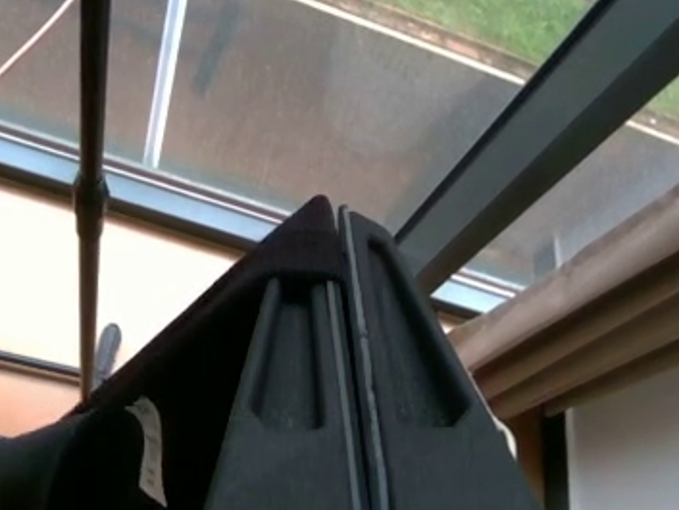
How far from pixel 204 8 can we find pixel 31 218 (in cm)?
63.2

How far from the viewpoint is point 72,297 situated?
1.28 metres

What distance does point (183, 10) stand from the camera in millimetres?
1039

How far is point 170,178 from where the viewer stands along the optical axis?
56.32 inches

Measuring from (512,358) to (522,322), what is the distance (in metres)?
0.11

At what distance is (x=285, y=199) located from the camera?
147.0 cm

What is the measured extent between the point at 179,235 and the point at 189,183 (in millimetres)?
124

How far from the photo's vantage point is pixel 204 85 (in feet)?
3.89

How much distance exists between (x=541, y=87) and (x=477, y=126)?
0.18m

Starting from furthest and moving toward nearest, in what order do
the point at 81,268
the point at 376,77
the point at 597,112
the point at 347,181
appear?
the point at 347,181, the point at 376,77, the point at 597,112, the point at 81,268

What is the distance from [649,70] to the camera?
0.82 metres

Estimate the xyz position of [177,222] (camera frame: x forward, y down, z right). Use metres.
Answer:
(1.415, -0.075, -0.374)

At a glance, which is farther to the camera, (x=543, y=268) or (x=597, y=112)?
(x=543, y=268)

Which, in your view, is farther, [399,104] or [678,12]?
[399,104]

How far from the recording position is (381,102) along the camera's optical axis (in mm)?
1166

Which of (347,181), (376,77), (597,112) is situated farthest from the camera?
(347,181)

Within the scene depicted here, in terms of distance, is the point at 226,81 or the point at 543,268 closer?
the point at 226,81

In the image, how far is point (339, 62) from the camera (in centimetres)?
109.7

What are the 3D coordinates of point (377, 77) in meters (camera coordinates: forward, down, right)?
(1.117, -0.312, 0.065)

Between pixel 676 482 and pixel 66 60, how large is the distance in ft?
4.49

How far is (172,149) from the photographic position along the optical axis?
4.473 ft

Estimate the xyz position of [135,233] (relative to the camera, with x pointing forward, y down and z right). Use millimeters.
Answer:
(1395, -48, -467)

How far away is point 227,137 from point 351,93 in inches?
11.81
